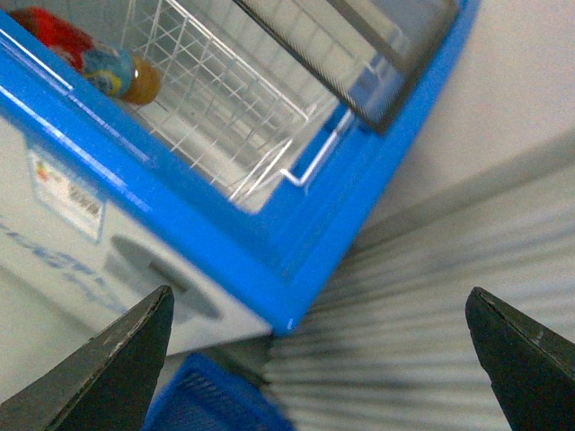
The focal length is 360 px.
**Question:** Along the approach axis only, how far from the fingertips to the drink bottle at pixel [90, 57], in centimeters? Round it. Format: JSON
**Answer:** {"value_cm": 31}

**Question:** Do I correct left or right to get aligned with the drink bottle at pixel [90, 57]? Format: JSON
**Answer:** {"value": "left"}

